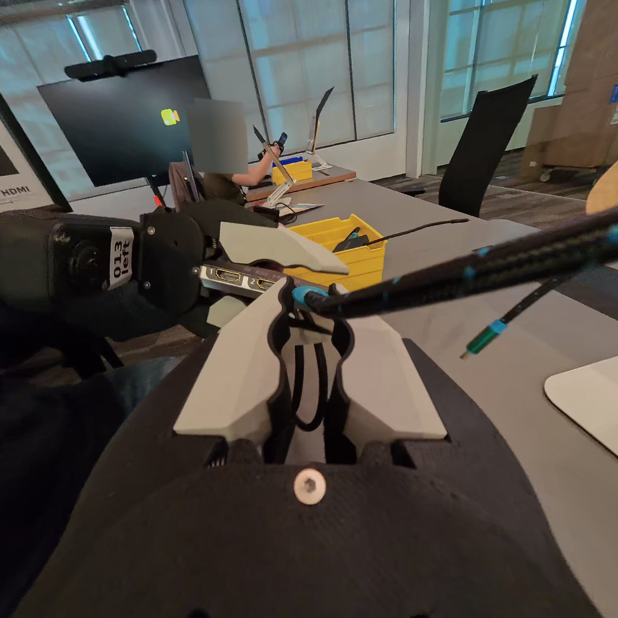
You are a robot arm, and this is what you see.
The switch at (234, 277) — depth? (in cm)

It's 16.8 centimeters away.

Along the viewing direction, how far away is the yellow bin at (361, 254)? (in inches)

Somewhere near 16.8 inches.

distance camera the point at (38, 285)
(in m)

The camera is 0.112 meters from the point at (38, 285).

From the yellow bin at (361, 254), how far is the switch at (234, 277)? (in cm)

Estimated: 29.9 centimeters.

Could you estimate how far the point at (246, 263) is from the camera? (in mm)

The depth is 178 millimeters.

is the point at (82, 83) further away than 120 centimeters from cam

Yes

